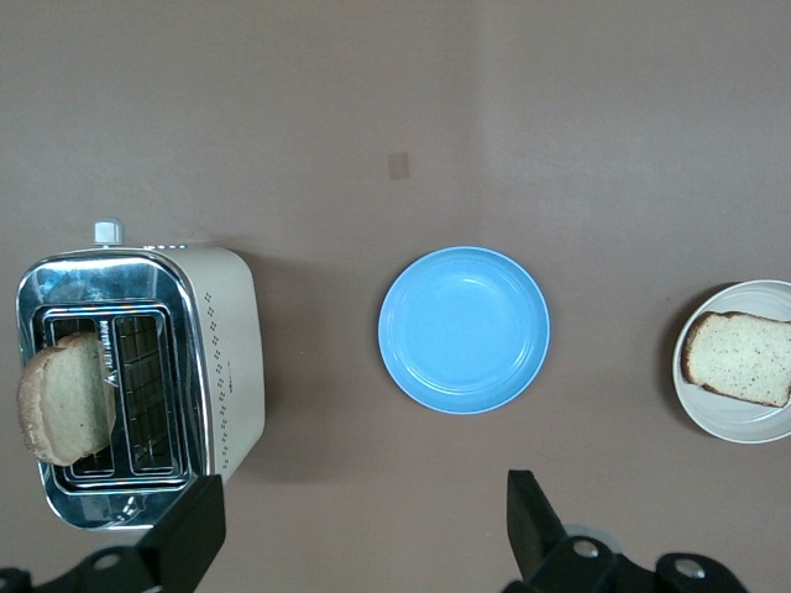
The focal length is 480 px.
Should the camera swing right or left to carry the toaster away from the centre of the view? Right
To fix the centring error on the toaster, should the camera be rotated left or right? Left
